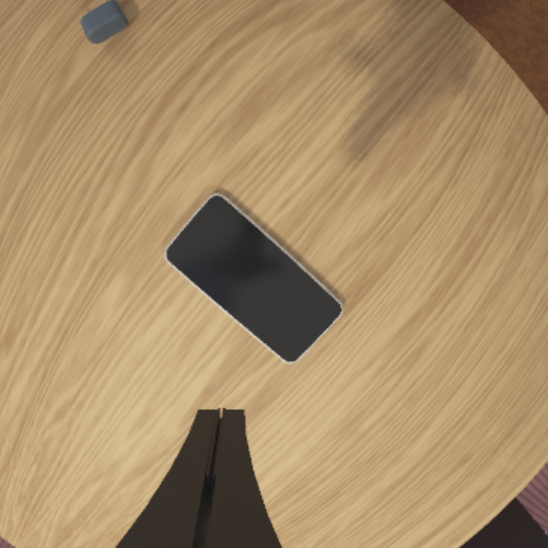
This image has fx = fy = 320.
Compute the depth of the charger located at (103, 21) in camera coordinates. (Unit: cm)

19.1 centimetres

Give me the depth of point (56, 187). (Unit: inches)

9.2 inches

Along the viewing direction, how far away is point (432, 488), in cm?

31.1 centimetres

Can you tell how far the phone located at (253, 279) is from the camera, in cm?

25.0 centimetres

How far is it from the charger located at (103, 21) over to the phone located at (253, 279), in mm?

267 millimetres

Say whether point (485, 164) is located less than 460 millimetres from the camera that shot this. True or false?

True

